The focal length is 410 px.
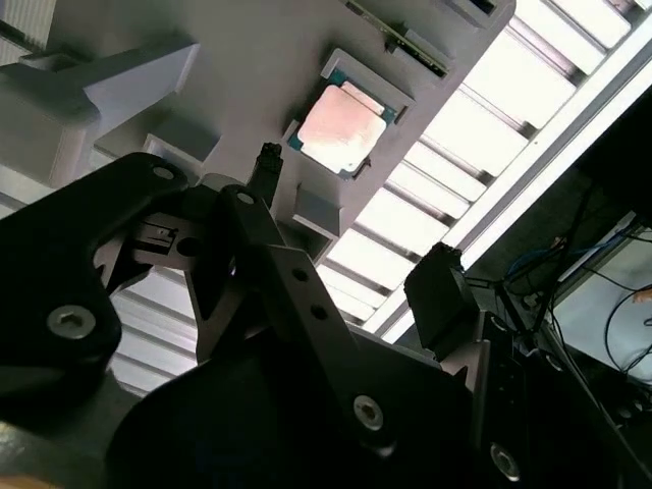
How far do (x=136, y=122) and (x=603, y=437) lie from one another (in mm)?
277

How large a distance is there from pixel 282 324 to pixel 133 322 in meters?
0.330

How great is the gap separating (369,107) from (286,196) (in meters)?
0.084

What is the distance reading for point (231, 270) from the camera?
99 mm

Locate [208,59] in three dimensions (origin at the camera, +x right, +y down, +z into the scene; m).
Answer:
(-0.068, -0.108, 0.236)

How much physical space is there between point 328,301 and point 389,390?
0.071 feet

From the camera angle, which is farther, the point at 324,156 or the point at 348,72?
the point at 324,156

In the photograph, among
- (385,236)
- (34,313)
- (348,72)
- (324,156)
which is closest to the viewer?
(34,313)

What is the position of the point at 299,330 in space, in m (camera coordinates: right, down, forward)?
(-0.005, 0.016, 0.074)

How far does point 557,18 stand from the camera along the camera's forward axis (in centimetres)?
22.7

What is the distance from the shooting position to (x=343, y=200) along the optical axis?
284 millimetres

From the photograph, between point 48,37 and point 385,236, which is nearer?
point 48,37

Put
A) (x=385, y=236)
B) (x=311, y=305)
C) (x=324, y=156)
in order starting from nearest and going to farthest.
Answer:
(x=311, y=305) < (x=324, y=156) < (x=385, y=236)

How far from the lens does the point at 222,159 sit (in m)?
0.269

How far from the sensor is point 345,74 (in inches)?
9.01

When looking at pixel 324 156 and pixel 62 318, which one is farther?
pixel 324 156

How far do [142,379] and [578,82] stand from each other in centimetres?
44.1

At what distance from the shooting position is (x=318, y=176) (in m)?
0.274

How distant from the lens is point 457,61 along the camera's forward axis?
233 mm

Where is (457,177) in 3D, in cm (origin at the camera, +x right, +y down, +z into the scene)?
(9.3, -4.5, 28.1)

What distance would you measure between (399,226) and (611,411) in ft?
6.186

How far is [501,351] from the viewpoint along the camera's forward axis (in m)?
0.101

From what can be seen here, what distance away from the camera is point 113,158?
0.909 ft
